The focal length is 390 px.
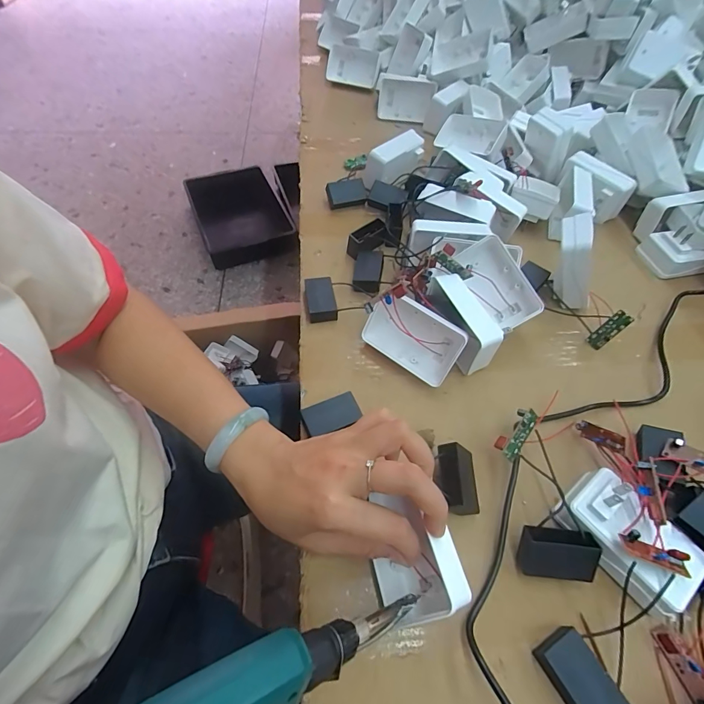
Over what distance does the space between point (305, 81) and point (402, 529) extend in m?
0.82

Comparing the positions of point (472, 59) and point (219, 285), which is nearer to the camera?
point (472, 59)

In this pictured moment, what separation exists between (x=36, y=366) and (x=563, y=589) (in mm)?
368

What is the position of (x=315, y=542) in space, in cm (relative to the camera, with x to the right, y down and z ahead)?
(-2.5, 12.8, 26.1)

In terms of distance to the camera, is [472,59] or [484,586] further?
[472,59]

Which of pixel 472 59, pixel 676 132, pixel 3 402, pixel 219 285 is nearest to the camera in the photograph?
pixel 3 402

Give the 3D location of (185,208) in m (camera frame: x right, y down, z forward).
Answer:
(-0.704, -0.609, 1.645)

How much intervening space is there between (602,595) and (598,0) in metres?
0.81

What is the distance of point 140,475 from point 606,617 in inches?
14.79

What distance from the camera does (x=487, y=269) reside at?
1.302 feet

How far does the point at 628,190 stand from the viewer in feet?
1.59

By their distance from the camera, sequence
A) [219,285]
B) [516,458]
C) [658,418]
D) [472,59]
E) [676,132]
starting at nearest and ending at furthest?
[516,458]
[658,418]
[676,132]
[472,59]
[219,285]

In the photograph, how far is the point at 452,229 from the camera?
1.352 ft

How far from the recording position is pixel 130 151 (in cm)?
186.5

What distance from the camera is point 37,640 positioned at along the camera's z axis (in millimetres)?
252

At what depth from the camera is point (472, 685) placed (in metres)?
0.25

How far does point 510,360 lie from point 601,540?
0.18 metres

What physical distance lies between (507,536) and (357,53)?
0.76 m

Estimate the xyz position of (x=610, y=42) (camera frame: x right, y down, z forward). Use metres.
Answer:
(0.408, -0.489, 0.613)

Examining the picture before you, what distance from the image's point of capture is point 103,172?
1.81 meters

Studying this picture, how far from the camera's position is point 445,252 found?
363mm

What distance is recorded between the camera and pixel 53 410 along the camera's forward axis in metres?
0.21
